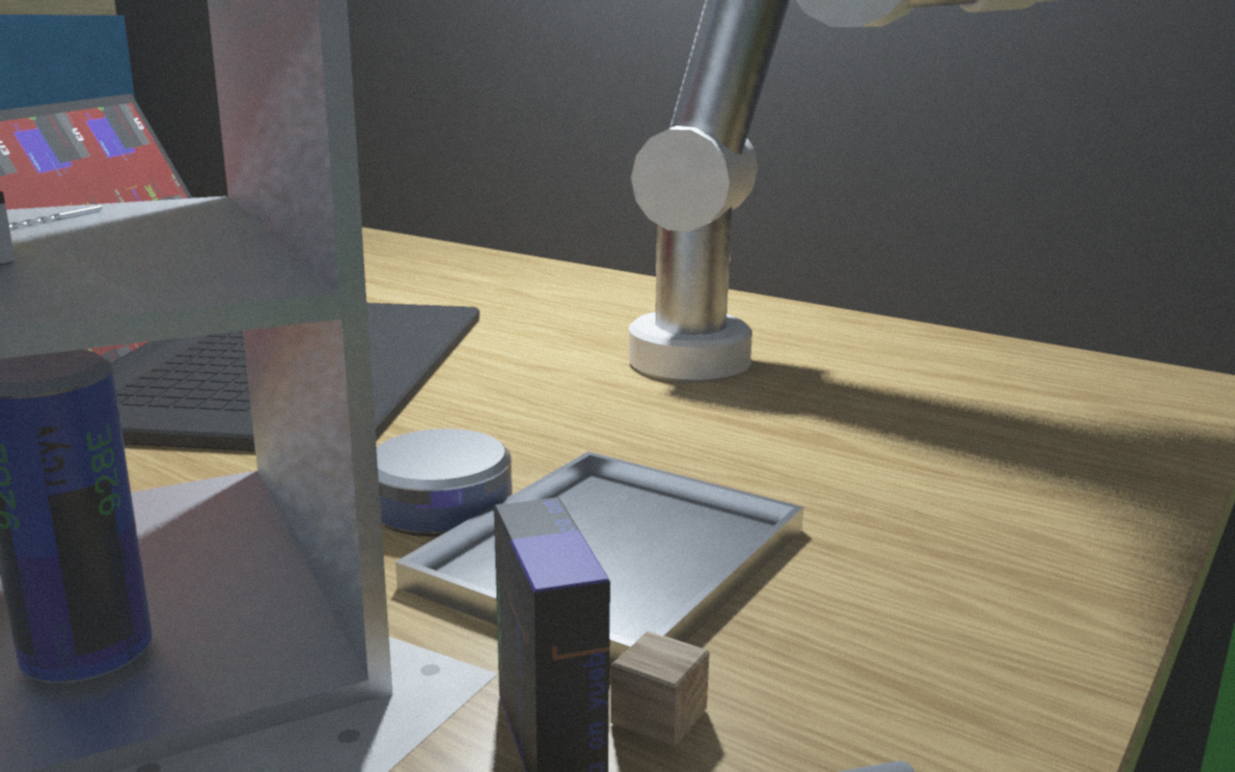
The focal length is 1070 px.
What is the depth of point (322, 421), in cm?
46.2
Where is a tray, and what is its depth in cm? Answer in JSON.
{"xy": [637, 539], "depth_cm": 59.6}
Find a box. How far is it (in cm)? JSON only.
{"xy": [552, 638], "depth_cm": 37.7}
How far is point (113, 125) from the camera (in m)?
0.95
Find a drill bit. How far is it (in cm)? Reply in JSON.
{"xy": [57, 216], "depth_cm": 53.0}
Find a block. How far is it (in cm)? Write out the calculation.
Location: (659, 688)
Endpoints: (642, 735), (674, 639)
Size in pixels = sqrt((674 - 642)^2 + (735 - 639)^2) = 101 px
Real size ≈ 4.0 cm
Distance from the camera = focal length * real size / size in pixels = 1070 * 4.0 / 101 = 42.4 cm
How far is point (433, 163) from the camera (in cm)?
136.1
